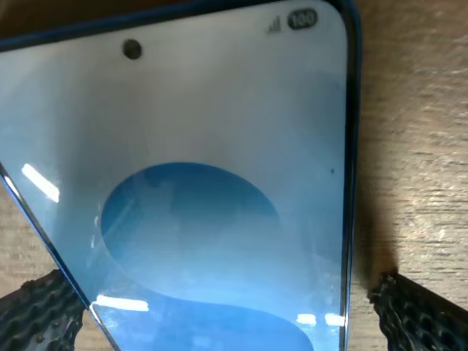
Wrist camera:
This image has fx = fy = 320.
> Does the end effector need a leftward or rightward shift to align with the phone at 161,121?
Relative to the end effector, the phone at 161,121 falls on the left.
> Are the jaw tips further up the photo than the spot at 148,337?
Yes.
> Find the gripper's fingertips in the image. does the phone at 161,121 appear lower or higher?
The phone at 161,121 is higher in the image.
